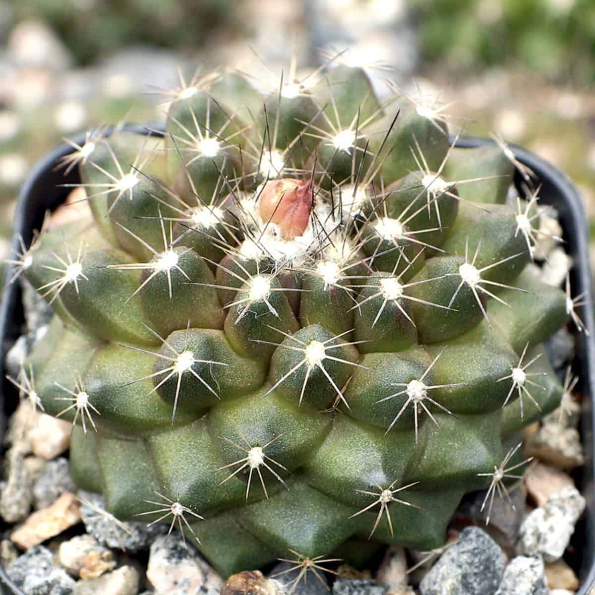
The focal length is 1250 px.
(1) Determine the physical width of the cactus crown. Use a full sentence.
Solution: In reality, the cactus crown is 6 centimetres wide.
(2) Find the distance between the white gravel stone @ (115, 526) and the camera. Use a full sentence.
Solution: The depth at the white gravel stone @ (115, 526) is 16 centimetres.
